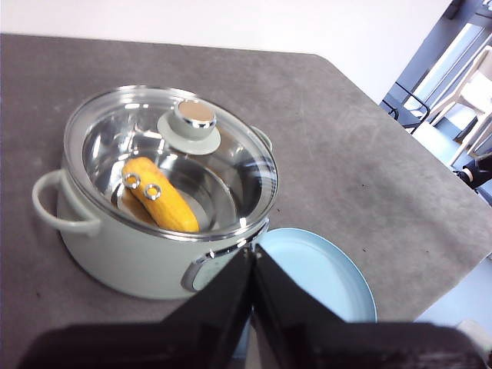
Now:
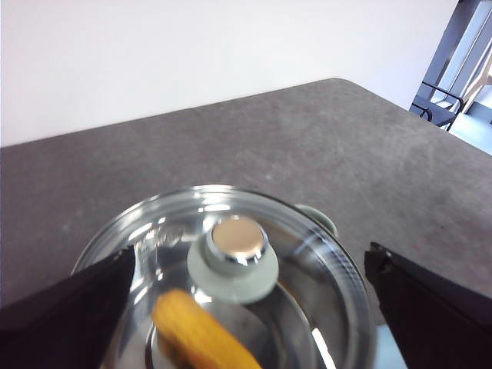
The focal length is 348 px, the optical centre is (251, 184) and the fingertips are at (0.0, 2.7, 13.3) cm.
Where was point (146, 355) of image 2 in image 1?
[112, 199]
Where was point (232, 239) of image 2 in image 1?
[191, 112]
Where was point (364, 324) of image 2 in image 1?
[268, 198]
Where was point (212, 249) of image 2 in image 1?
[177, 113]
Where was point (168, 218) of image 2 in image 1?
[150, 106]
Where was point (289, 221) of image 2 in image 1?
[235, 130]
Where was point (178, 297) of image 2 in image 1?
[144, 160]
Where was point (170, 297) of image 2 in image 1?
[138, 159]
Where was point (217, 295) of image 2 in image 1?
[174, 145]
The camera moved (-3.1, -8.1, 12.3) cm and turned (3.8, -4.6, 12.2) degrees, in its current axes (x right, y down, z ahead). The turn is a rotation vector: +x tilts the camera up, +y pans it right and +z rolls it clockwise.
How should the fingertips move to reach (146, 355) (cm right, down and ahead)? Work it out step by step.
Match in image 1: (112, 199)
Lens distortion: small
Without the rotation = (112, 199) rotated by (-3.8, 4.6, -12.2) degrees = (151, 247)
Shift in y = 247 − 355 = -108 px
Pixels from centre = 247 − 184 = 63 px
Depth = (focal length × move down − pixels from centre × move ahead) ÷ shift = (348 × (-8.1) − 63 × 12.3) ÷ (-108) = (-2818.8 − 774.9) ÷ (-108) = -3593.7 ÷ (-108) = 33.3 cm
Right of the camera ≈ -10.0 cm
Down from the camera ≈ 16.2 cm
From the fingertips = (right, down, depth) − fingertips = (-10.0, 16.2, 33.3) − (0.0, 2.7, 13.3) = (-10.0, 13.5, 20.0) cm
If I closed now, would that point be between the fingertips? no
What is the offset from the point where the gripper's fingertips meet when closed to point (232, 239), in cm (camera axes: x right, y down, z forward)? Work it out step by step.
Match in image 1: (191, 112)
Lens distortion: small
Without the rotation = (191, 112) rotated by (-3.8, 4.6, -12.2) degrees = (209, 147)
Shift in y = 147 − 239 = -92 px
Pixels from centre = 147 − 184 = -37 px
Depth = (focal length × move down − pixels from centre × move ahead) ÷ shift = (348 × (-8.1) − (-37) × 12.3) ÷ (-92) = (-2818.8 − (-455.1)) ÷ (-92) = -2363.7 ÷ (-92) = 25.7 cm
Right of the camera = (x − centre x) × depth ÷ focal length = (232 − 251) × 25.7 ÷ 348 = -1.4 cm
Down from the camera = (y − centre y) × depth ÷ focal length = (239 − 184) × 25.7 ÷ 348 = 4.1 cm
From the fingertips = (right, down, depth) − fingertips = (-1.4, 4.1, 25.7) − (0.0, 2.7, 13.3) = (-1.4, 1.4, 12.4) cm
If I closed now, would that point be between the fingertips? no
